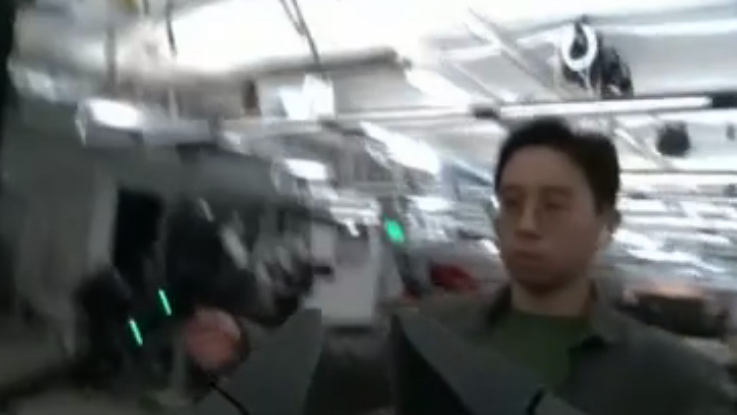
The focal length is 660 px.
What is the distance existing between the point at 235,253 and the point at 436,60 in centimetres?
213.0

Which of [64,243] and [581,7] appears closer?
[581,7]

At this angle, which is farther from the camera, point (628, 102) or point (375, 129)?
point (375, 129)

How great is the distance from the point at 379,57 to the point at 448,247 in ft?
5.174

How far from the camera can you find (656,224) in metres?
5.171

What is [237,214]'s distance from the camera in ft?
17.320

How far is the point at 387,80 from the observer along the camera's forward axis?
524.5 cm

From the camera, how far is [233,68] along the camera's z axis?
5.308 metres

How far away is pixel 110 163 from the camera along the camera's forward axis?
16.955 ft

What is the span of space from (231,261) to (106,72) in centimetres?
178.2

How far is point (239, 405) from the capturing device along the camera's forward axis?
6.9 centimetres

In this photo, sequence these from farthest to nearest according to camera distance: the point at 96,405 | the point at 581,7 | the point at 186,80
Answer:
the point at 186,80 > the point at 96,405 > the point at 581,7

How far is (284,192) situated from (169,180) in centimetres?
93.2

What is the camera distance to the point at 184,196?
206.73 inches

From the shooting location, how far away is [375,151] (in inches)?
215.71

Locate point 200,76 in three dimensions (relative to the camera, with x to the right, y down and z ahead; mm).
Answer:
(-1376, -1068, 5318)

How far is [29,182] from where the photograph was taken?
4.861 m

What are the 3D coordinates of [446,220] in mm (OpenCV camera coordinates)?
(616, 111, 5391)

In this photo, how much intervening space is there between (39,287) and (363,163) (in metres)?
2.722

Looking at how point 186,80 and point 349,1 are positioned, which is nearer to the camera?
point 349,1

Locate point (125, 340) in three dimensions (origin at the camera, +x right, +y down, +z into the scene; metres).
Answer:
(-1.904, 1.042, 4.970)

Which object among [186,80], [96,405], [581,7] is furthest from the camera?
[186,80]

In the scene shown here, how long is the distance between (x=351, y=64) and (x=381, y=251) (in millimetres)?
1465
